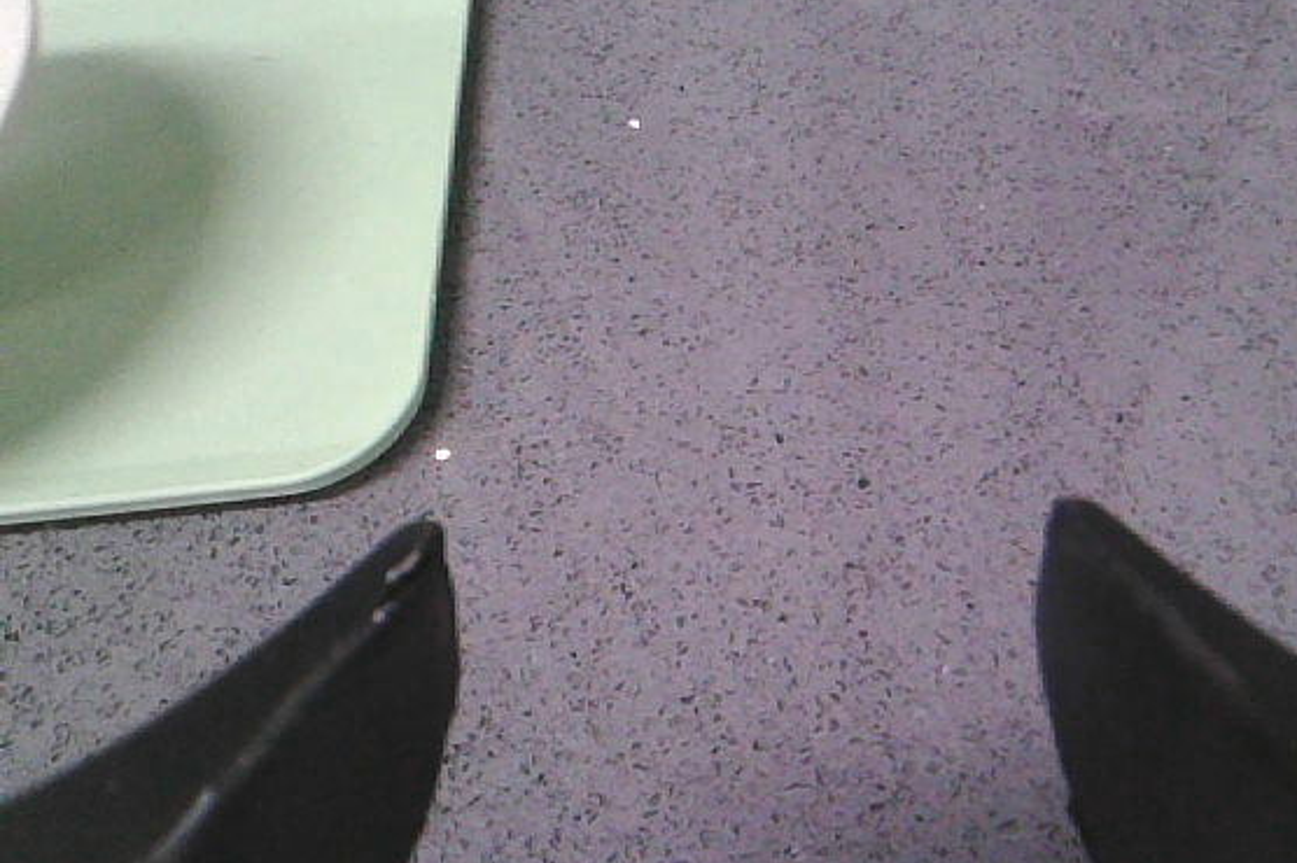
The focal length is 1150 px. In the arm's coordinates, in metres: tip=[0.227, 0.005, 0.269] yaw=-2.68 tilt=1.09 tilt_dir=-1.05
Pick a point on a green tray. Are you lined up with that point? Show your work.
Green tray: pixel (225, 145)
Where the gripper would land if lowered straight down: below the picture
Offset right in the picture ≈ -0.206 m
Offset up in the picture ≈ 0.258 m
Picture right, in the arm's axes = (cos(yaw), sin(yaw)) = (cos(-2.68), sin(-2.68)) = (-0.895, -0.445)
Picture up, in the arm's axes = (-sin(yaw), cos(yaw)) = (0.445, -0.895)
Move = offset right · picture right + offset up · picture up = -0.206 · (-0.895, -0.445) + 0.258 · (0.445, -0.895) = (0.299, -0.139) m
New position = tip + move = (0.227, 0.005) + (0.299, -0.139) = (0.526, -0.134) m
Length of the move = √(0.299² + (-0.139)²) = 0.330 m
Lined up (within 0.02 m)? 0.330 ≥ 0.02, so no
